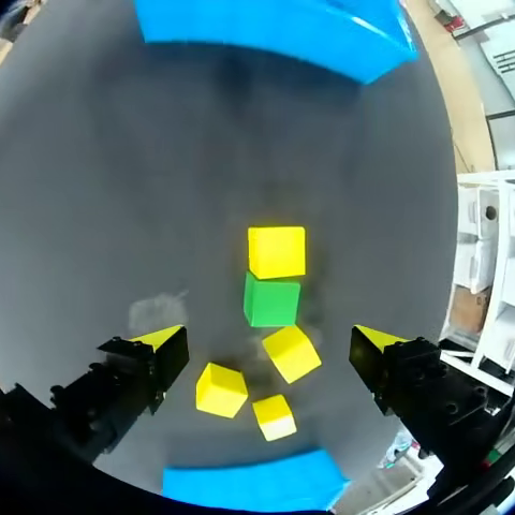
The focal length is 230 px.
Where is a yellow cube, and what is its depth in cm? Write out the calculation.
Position in the image: (276, 252)
Endpoints: (277, 225), (277, 278)
Size in the image = 278 - 225 = 53 px
True size ≈ 3.0 cm
Distance = focal length × true size / size in the image = 230 × 3.0 / 53 = 13.0 cm
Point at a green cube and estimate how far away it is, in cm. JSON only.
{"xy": [271, 298], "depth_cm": 13.3}
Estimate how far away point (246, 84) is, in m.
0.138
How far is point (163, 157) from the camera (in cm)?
13.0
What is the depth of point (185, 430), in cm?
15.3
